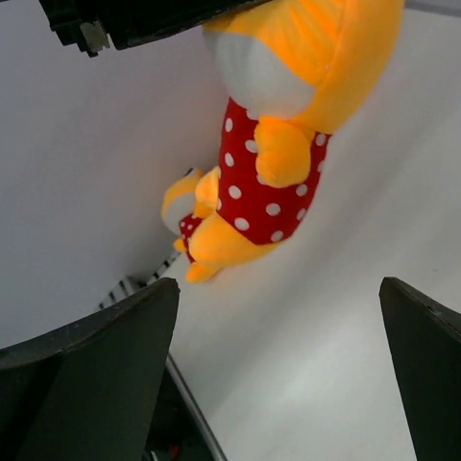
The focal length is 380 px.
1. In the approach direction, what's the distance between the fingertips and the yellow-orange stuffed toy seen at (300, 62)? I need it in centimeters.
about 8.5 cm
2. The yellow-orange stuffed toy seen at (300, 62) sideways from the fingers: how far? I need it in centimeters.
0.9 cm right
